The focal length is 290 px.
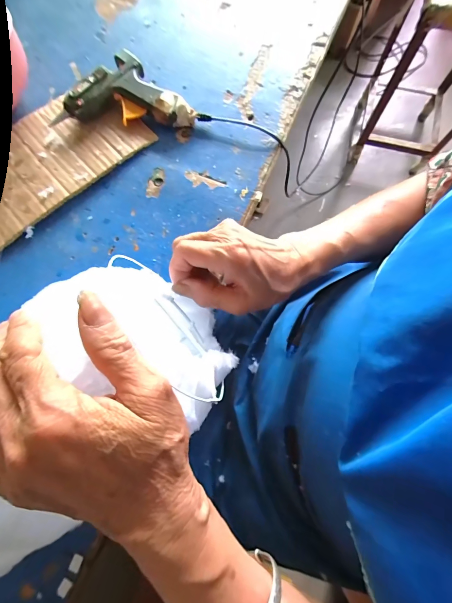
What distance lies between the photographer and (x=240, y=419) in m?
0.375

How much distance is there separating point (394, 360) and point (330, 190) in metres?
1.115

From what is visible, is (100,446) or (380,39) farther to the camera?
(380,39)

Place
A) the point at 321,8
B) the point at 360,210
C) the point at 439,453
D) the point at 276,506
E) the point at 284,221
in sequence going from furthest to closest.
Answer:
1. the point at 284,221
2. the point at 321,8
3. the point at 276,506
4. the point at 360,210
5. the point at 439,453

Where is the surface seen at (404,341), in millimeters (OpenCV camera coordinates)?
(98, 22, 158)

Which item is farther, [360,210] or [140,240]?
[140,240]

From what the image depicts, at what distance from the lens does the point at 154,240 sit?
12.89 inches

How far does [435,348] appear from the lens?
0.488ft

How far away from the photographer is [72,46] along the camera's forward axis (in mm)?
411

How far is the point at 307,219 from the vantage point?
1.122 m

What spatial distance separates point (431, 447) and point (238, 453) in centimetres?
30.0

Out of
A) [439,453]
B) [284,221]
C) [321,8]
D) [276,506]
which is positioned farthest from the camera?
[284,221]

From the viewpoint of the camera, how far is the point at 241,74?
0.392m

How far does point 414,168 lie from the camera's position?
1.084 metres

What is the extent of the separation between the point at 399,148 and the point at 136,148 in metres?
1.062

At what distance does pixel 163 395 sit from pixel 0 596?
27.5 cm

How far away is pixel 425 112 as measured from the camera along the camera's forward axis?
1.134 metres

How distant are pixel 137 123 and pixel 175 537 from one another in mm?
413

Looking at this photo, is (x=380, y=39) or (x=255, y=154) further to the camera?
(x=380, y=39)

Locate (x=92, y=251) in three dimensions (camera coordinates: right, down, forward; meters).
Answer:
(-0.151, -0.056, 0.325)

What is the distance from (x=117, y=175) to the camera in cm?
34.8

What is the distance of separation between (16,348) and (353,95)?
1.508 meters

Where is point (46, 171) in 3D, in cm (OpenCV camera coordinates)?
(-21.3, -15.4, 34.2)
